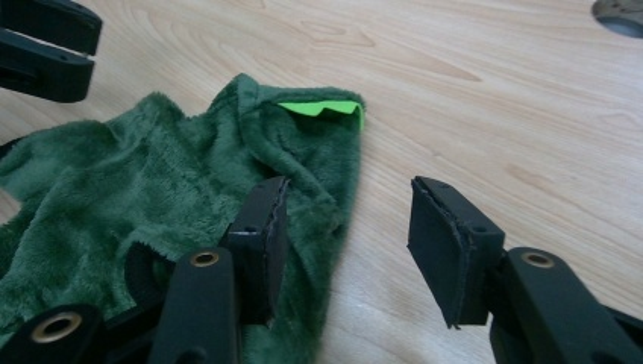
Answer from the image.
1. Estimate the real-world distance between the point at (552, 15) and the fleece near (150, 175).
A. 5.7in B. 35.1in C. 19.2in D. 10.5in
D. 10.5in
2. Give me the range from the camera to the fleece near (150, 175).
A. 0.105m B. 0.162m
B. 0.162m
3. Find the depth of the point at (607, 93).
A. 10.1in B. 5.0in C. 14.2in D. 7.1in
D. 7.1in
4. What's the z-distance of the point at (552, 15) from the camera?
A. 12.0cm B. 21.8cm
B. 21.8cm
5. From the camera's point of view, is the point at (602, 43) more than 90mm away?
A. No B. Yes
B. Yes
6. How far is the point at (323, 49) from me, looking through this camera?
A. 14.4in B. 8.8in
B. 8.8in
